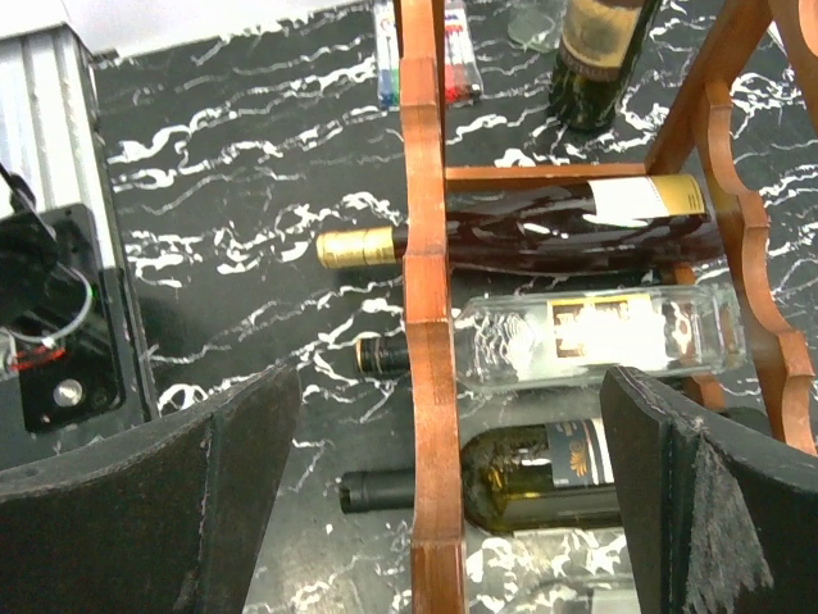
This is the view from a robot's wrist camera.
**Question:** If this image were spun half a turn, would the gripper appear right of the blue label at pixel <569, 454>?
**Answer:** yes

**Question:** To drag the gold-capped dark bottle at pixel <539, 235> toward the middle of the image, which side of it do you hold, right or left?
**Answer:** left

**Question:** Fill the blank with left or right so the sentence is correct for the camera view: 'The gripper is not to the ___ of the blue label at pixel <569, 454>.'
**Answer:** right

**Question:** To keep clear of the gold-capped dark bottle at pixel <539, 235>, should the operator jog the gripper to the right or left, as seen in the camera image?
**Answer:** left

**Question:** In pixel coordinates where y counts downward from the top row, which of the gold-capped dark bottle at pixel <539, 235> or the blue label at pixel <569, 454> has the larger y value?
**Answer:** the blue label

